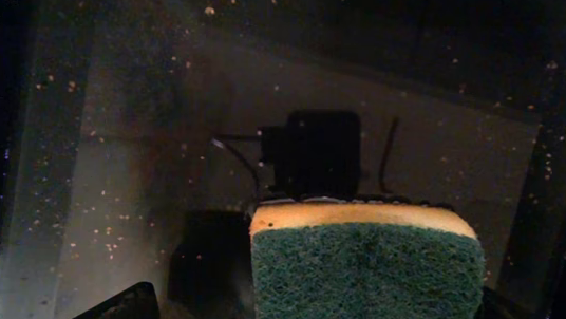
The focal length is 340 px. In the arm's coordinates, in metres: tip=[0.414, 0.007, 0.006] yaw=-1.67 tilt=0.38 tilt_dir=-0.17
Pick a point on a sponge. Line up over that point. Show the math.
Sponge: pixel (369, 268)
Spot straight below the gripper: (305, 302)
Gap right in the image ≈ 0.014 m
Gap up in the image ≈ 0.014 m
Image right, in the arm's axes = (cos(yaw), sin(yaw)) = (cos(-1.67), sin(-1.67)) = (-0.099, -0.995)
Image up, in the arm's axes = (-sin(yaw), cos(yaw)) = (0.995, -0.099)
Move = gap right × image right + gap up × image up = 0.014 × (-0.099, -0.995) + 0.014 × (0.995, -0.099) = (0.013, -0.015) m
New position = tip + move = (0.414, 0.007) + (0.013, -0.015) = (0.427, -0.008) m
Distance to move = √(0.013² + (-0.015)²) = 0.01985 m
Lined up before moving (within 0.02 m)? 0.01985 < 0.02, so yes
